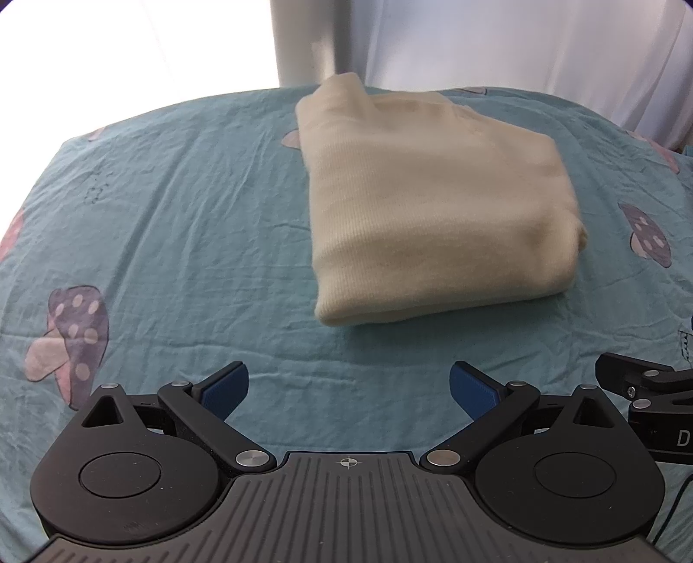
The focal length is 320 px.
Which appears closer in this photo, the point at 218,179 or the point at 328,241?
the point at 328,241

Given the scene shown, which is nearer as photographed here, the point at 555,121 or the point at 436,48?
the point at 555,121

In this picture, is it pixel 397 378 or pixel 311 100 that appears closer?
pixel 397 378

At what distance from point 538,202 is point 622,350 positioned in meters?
0.14

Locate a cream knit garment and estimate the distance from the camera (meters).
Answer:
(433, 199), 0.201 meters

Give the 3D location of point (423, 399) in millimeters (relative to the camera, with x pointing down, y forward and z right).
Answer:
(69, 185, 46)

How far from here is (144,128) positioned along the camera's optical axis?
0.37 m

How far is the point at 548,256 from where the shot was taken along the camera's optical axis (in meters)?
0.18

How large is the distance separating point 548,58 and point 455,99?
25.3cm

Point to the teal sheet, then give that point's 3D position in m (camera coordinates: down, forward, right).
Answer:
(173,225), at (-0.057, 0.271, -0.163)

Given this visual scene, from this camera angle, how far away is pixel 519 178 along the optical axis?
0.21 metres

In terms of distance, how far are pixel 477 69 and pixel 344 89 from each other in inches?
11.86

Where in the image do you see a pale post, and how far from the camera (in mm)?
(303, 43), 371 mm

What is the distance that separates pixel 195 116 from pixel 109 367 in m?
0.34

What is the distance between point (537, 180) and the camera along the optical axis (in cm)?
21.3

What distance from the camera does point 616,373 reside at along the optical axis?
0.11 metres

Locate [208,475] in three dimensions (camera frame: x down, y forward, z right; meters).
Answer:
(0.038, 0.053, -0.028)

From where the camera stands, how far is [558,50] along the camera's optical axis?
352mm

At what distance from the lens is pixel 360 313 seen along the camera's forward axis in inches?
7.33

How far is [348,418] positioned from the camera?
0.597 feet
